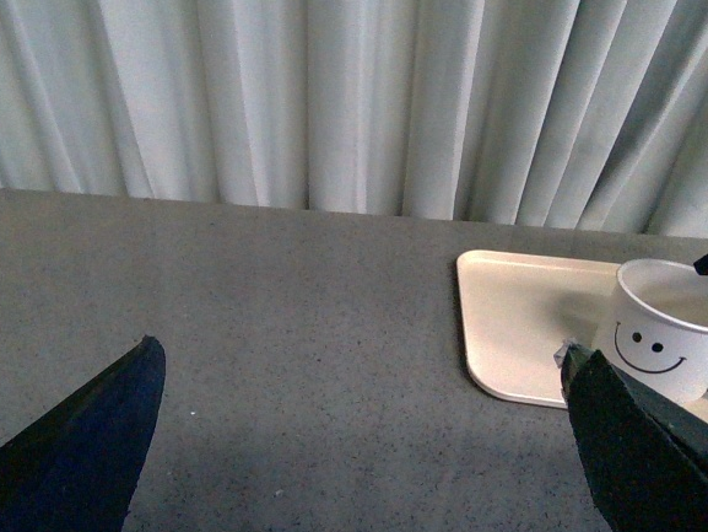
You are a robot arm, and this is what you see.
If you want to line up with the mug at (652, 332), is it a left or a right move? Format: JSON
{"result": "right"}

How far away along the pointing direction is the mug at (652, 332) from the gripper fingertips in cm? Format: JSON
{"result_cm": 19.9}

